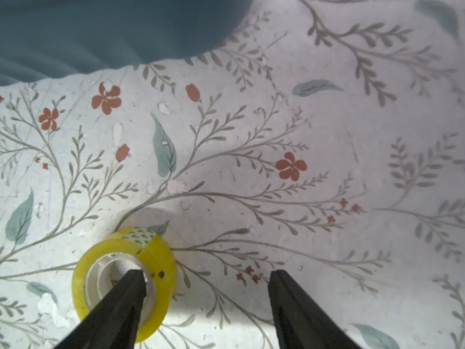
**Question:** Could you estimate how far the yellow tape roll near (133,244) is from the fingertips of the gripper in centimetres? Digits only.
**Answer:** 4

